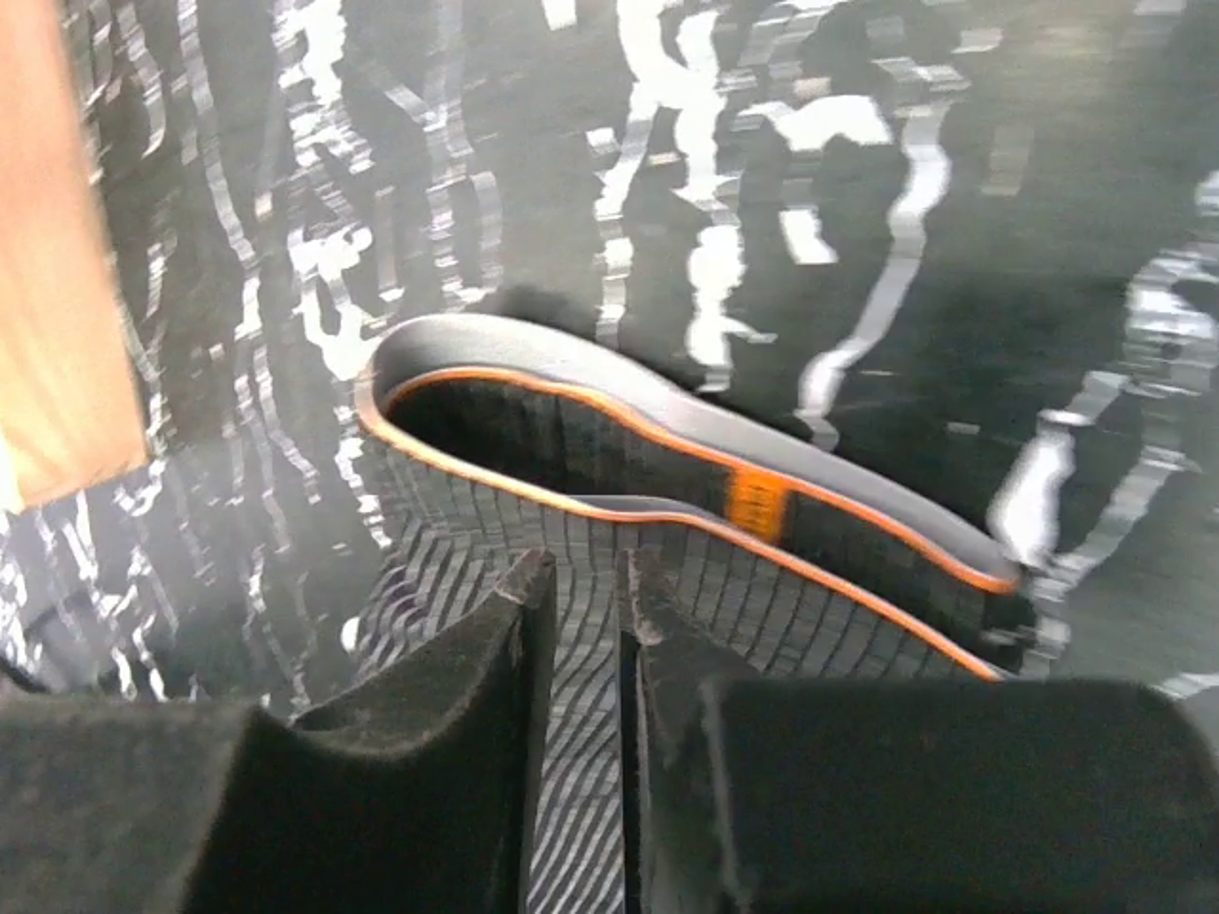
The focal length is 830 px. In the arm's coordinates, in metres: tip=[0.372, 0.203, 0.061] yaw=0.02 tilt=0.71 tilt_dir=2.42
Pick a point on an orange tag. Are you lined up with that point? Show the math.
Orange tag: pixel (755, 509)
Where the gripper would land, going straight down: (682, 485)
Offset right in the image: about 0.016 m
Offset up in the image: about -0.004 m
Image right, in the arm's axes = (cos(yaw), sin(yaw)) = (cos(0.02), sin(0.02)) = (1.000, 0.020)
Image up, in the arm's axes = (-sin(yaw), cos(yaw)) = (-0.020, 1.000)
Move = offset right * image right + offset up * image up = 0.016 * (1.000, 0.020) + (-0.004) * (-0.020, 1.000) = (0.016, -0.004) m
Goal = tip + move = (0.372, 0.203) + (0.016, -0.004) = (0.388, 0.199) m
Distance to move = sqrt(0.016^2 + (-0.004)^2) = 0.016 m
Lined up (within 0.02 m)? 0.016 < 0.02, so yes
